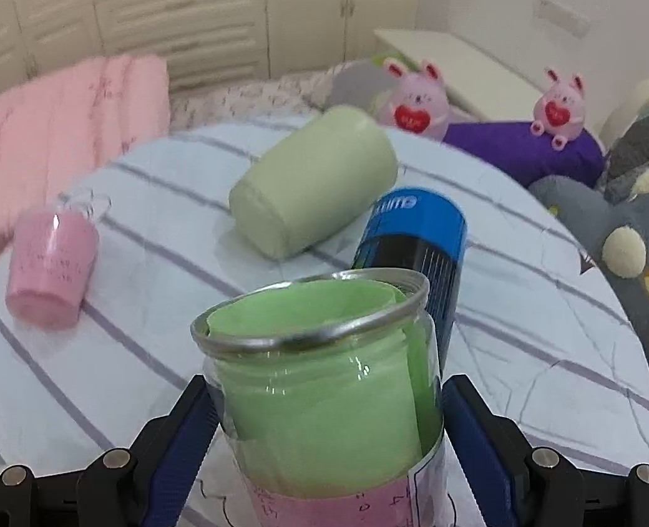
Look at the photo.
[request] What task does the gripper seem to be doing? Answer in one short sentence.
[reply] It seems to be grasping or placing a clear jar on the table.
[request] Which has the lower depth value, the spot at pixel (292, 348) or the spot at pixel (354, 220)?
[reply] Pretty sure it's the spot at pixel (292, 348).
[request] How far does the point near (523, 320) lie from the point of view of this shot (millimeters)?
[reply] That's 237 mm.
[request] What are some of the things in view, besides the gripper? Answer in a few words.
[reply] Clear jar, blue-and-black cylinder, pale green cylinder, pink cup, pink toy figures, plush toy, table, cabinets
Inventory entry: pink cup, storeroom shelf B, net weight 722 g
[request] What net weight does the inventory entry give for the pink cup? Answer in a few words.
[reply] 722 g
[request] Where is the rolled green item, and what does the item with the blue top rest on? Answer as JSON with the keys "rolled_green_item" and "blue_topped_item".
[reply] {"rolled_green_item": "in the clear jar", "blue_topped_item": "on the white table"}
